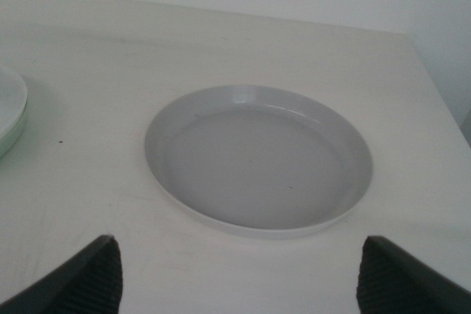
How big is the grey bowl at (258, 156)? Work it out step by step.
Physical size ≈ 17.8 cm
Edge pixels: (145, 145), (371, 172)
Apparent size = √((371 - 145)² + (172 - 145)²) = 228 px
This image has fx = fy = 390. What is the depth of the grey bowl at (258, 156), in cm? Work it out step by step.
Distance from the camera = focal length × physical size / apparent size = 390 × 17.8 / 228 = 30.4 cm
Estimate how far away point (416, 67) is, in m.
0.49
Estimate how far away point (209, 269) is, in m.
0.24
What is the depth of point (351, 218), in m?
0.29
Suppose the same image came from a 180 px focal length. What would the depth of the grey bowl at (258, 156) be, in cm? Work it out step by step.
Distance from the camera = focal length × physical size / apparent size = 180 × 17.8 / 228 = 14.1 cm
